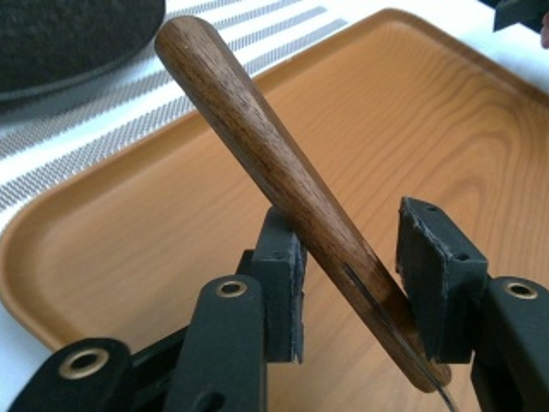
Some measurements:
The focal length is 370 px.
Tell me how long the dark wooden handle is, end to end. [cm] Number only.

10.2

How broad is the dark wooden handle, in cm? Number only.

1.2

